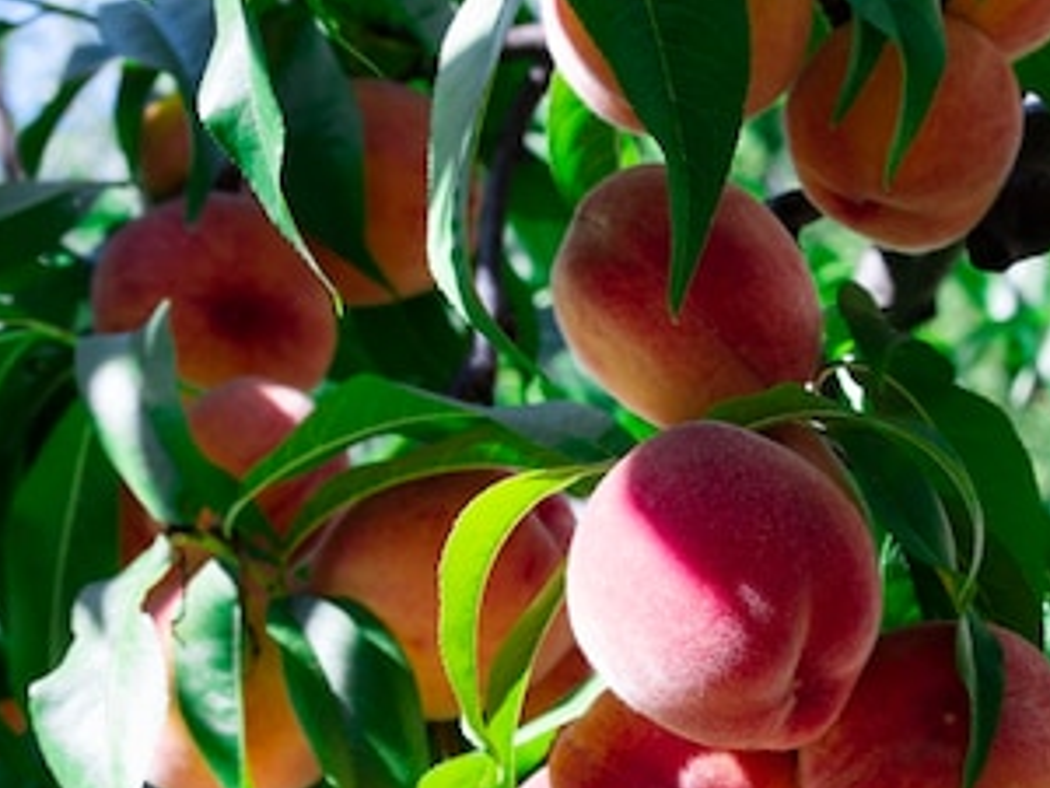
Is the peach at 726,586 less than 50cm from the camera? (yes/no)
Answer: No
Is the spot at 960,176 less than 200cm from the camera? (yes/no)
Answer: Yes
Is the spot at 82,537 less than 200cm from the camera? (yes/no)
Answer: Yes
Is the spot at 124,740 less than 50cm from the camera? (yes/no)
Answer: No
